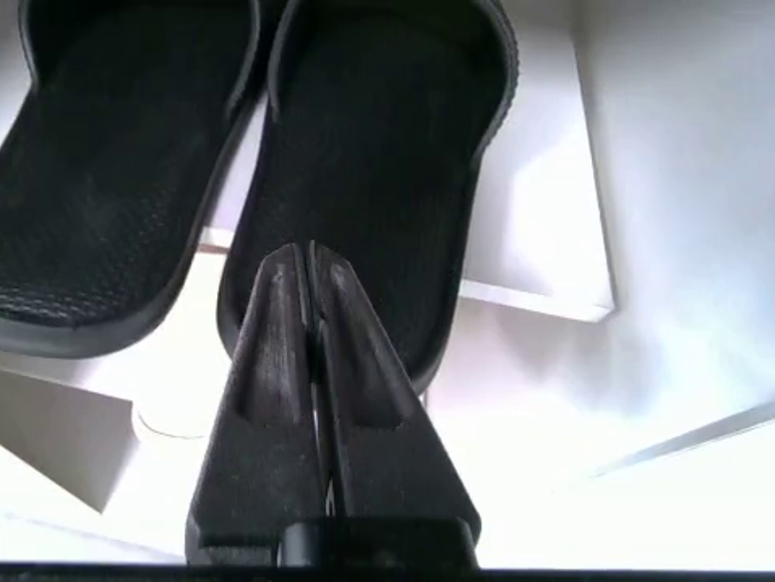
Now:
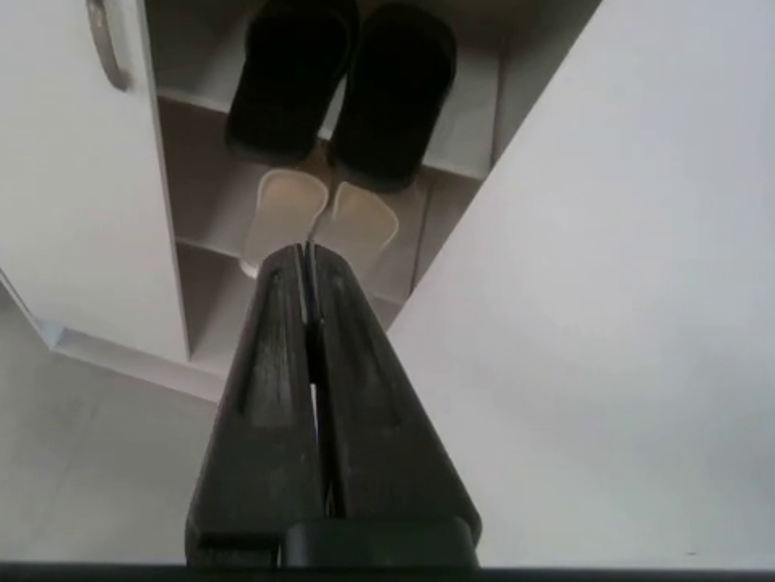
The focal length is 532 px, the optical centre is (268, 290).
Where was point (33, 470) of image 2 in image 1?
out of view
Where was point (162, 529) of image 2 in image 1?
out of view
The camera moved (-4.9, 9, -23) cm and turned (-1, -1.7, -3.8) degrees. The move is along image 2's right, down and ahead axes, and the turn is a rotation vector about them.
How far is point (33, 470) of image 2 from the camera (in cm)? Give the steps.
In image 1: out of view, so can't triangulate
Depth by eye ≈ 90.8 cm
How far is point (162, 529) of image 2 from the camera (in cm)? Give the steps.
In image 1: out of view, so can't triangulate
Depth by eye ≈ 88.6 cm
